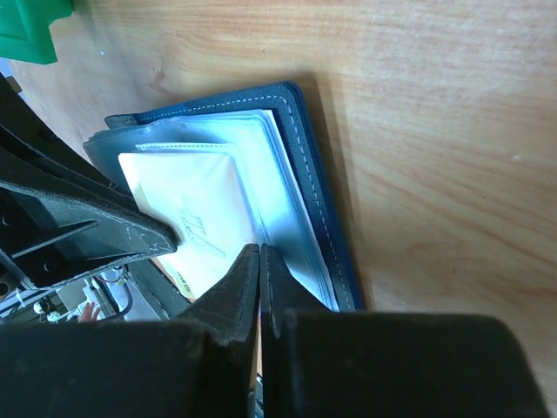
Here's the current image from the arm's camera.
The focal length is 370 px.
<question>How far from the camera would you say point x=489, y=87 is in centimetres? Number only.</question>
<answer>7</answer>
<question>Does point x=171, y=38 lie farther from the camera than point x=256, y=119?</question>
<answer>Yep</answer>
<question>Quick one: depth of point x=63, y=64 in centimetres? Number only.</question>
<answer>31</answer>
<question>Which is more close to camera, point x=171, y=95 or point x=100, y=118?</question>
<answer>point x=171, y=95</answer>
